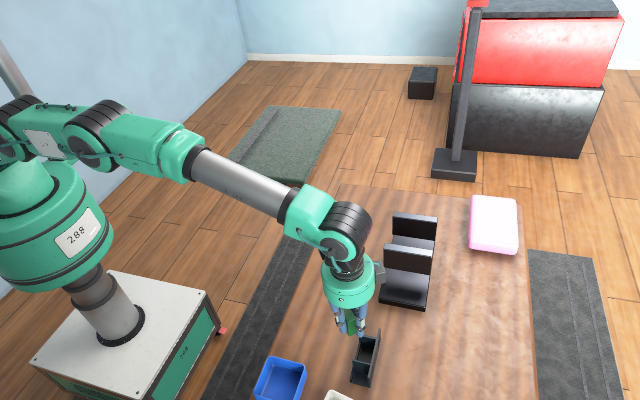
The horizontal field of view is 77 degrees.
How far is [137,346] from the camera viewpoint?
1590 mm

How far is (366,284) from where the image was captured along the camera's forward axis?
714 millimetres

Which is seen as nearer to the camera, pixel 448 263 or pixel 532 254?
pixel 448 263

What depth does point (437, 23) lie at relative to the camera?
12.158 feet

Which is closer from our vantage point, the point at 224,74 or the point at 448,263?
the point at 448,263

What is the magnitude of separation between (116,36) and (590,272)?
324.5cm

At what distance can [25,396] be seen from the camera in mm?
1821

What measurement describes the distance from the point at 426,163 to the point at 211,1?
2.593 metres

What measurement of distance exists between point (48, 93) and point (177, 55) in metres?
1.262

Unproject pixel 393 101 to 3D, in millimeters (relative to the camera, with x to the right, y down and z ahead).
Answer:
(642, -860, 3491)

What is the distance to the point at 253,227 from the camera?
249.2 centimetres

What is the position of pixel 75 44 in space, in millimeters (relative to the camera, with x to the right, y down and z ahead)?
(-1535, -976, 2511)

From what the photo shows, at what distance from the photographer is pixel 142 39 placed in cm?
302.7

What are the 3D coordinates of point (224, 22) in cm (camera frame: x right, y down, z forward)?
(-96.0, -178.5, 402.1)

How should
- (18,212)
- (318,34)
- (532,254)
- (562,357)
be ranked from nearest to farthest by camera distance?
(18,212)
(562,357)
(532,254)
(318,34)

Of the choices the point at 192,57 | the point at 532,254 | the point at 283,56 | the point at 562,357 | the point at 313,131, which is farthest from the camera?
the point at 283,56

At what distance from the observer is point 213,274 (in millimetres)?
2242

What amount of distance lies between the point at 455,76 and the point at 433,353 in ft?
6.960

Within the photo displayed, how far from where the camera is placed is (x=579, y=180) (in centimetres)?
249.7

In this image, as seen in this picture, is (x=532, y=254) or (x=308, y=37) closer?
(x=532, y=254)

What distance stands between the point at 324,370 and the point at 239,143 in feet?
7.911

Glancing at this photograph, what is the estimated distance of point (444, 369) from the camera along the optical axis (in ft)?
3.171

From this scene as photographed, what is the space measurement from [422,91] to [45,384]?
3.181 metres
